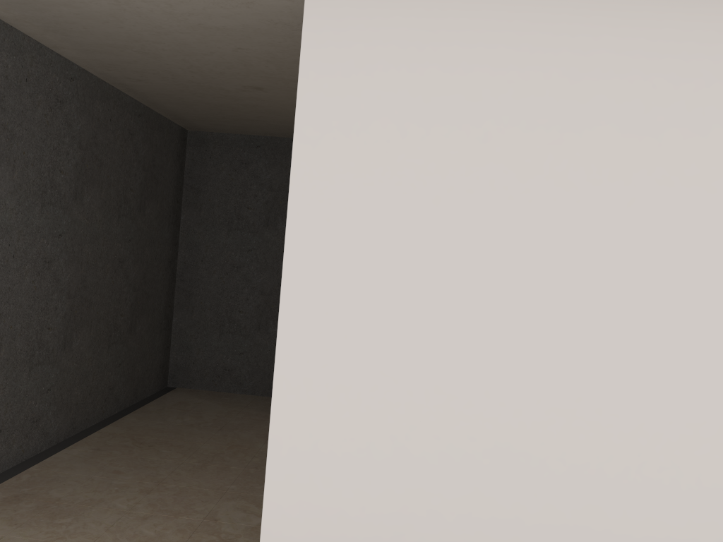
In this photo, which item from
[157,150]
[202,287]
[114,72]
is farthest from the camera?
[202,287]

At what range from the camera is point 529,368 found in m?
2.12

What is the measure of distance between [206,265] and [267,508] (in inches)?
163

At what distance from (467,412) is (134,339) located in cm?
386

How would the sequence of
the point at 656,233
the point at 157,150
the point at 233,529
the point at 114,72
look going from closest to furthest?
the point at 656,233
the point at 233,529
the point at 114,72
the point at 157,150

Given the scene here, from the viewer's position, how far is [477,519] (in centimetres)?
213

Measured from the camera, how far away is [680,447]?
2.08 metres

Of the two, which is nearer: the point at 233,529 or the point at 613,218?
the point at 613,218

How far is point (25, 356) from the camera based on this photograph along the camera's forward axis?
12.3 feet

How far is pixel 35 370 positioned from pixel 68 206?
1.07 m

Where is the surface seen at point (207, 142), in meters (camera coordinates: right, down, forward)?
(-1.49, -1.24, 6.04)

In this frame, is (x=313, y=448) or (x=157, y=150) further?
(x=157, y=150)

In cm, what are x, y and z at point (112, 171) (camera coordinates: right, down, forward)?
(-184, -74, 463)

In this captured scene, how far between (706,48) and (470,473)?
1.61m

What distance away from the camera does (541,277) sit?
2.11 meters

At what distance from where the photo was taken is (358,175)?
2.15 metres

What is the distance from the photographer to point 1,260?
11.3ft

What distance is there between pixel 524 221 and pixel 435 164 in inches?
14.1

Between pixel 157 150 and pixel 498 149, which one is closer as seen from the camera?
pixel 498 149

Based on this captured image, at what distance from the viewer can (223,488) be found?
3659 mm

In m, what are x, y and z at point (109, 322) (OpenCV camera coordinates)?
(-1.93, 0.39, 4.79)

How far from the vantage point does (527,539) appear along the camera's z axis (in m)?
2.12

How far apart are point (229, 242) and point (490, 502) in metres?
4.40
